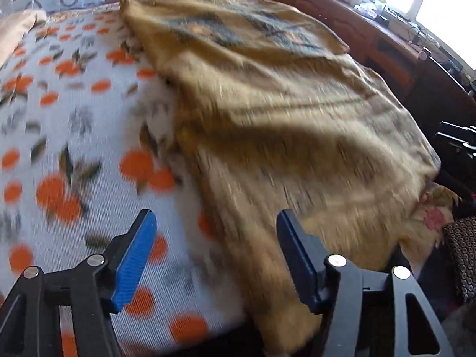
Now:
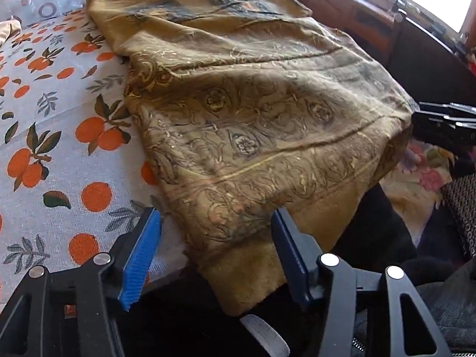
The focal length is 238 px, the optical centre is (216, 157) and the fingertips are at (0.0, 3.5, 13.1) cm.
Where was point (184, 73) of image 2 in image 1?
[244, 118]
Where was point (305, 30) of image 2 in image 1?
[345, 71]
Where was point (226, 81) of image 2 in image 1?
[284, 131]
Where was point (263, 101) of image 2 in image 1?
[315, 154]
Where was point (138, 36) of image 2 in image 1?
[186, 58]
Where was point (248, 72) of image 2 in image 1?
[304, 123]
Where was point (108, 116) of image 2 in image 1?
[157, 152]
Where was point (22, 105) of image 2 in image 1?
[50, 116]
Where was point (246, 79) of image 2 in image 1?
[302, 131]
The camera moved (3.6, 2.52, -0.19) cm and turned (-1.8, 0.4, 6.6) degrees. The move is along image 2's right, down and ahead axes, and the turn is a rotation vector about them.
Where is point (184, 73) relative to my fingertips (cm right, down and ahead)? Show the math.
Match in image 1: (244, 118)
Lens distortion: small
Without the rotation = (244, 118) rotated by (1.8, -0.4, -6.6) degrees = (237, 107)
Shift in x = 237 − 184 = 53 px
Pixels from centre = 237 − 216 = 21 px
Depth = (focal length × move right − pixels from centre × move ahead) / shift = (238 × 3.6 − 21 × (-0.19)) / 53 = (856.8 − (-3.99)) / 53 = 860.79 / 53 = 16.2 cm
Right of the camera ≈ -2.3 cm
Down from the camera ≈ -6.0 cm
From the fingertips = (right, down, depth) − fingertips = (-2.3, -6.0, 16.2) − (0.0, 3.5, 13.1) = (-2.3, -9.5, 3.1) cm
Between the fingers? no
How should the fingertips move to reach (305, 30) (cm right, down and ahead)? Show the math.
Match in image 1: (345, 71)
Lens distortion: too large to triangulate
Estimated depth ≈ 26.1 cm
Right of the camera ≈ 11.4 cm
Down from the camera ≈ -16.4 cm
From the fingertips = (right, down, depth) − fingertips = (11.4, -16.4, 26.1) − (0.0, 3.5, 13.1) = (11.4, -19.9, 13.0) cm
Between the fingers? no
